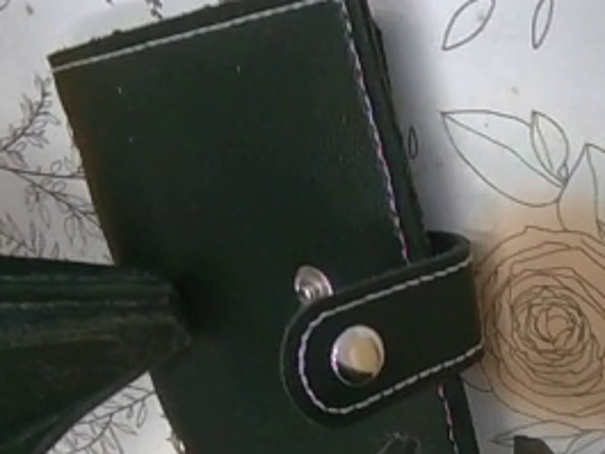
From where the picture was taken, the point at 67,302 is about 17.6 centimeters away.
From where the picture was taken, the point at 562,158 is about 15.4 centimeters away.
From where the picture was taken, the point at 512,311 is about 16.8 centimeters away.
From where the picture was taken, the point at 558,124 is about 15.2 centimeters away.
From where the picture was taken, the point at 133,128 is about 18.8 centimeters away.
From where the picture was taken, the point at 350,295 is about 14.7 centimeters away.
